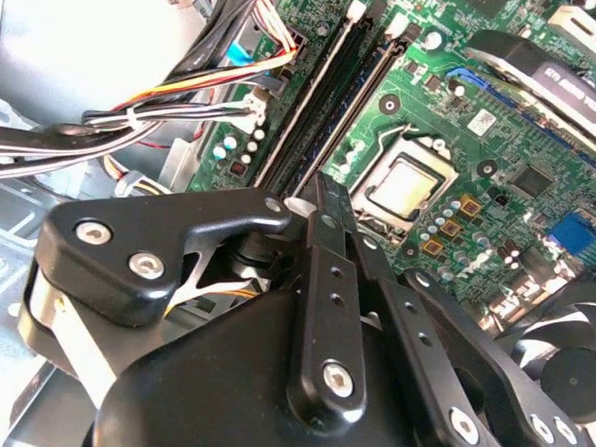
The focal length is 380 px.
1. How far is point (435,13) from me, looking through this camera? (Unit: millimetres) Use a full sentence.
In this image, the depth of point (435,13) is roughly 188 millimetres.
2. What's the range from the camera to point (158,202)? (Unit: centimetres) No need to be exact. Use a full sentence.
Point (158,202) has a depth from the camera of 9 centimetres.
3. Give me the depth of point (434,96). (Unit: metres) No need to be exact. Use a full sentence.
The distance between the lens and point (434,96) is 0.21 metres.
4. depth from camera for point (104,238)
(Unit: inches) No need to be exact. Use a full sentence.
The distance from the camera to point (104,238) is 3 inches.
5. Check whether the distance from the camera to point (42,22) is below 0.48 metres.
yes
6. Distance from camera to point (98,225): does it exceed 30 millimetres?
yes
